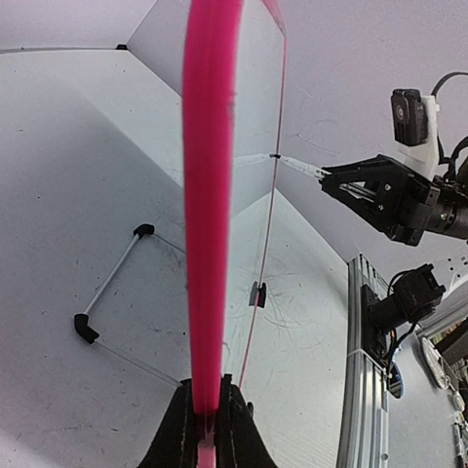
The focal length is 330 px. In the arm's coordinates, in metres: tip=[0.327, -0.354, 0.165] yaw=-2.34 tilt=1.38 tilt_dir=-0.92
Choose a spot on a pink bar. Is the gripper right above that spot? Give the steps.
Pink bar: pixel (211, 49)
Where the gripper would land: (68, 451)
Gap right in the image ≈ -0.057 m (measured parallel to the ground, though from here the point appears right of the landing spot)
Gap up in the image ≈ 0.004 m
Image right, in the arm's axes = (cos(yaw), sin(yaw)) = (cos(-2.34), sin(-2.34)) = (-0.696, -0.718)
Image up, in the arm's axes = (-sin(yaw), cos(yaw)) = (0.718, -0.696)
Move = gap right · image right + gap up · image up = -0.057 · (-0.696, -0.718) + 0.004 · (0.718, -0.696) = (0.043, 0.038) m
New position = tip + move = (0.327, -0.354) + (0.043, 0.038) = (0.370, -0.316) m
Length of the move = √(0.043² + 0.038²) = 0.057 m
Lined up (within 0.02 m)? 0.057 ≥ 0.02, so no
